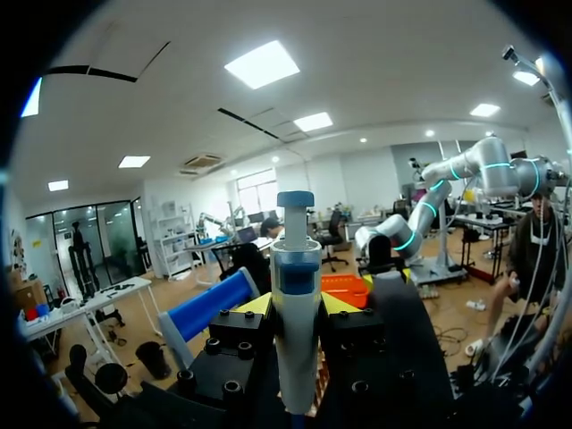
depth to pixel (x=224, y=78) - 5 feet
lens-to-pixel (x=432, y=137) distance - 13 feet
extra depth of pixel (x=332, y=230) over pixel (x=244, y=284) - 9 feet
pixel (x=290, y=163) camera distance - 18 feet
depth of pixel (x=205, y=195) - 18 feet
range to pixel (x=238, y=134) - 10 feet
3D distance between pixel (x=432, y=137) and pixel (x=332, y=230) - 13 feet
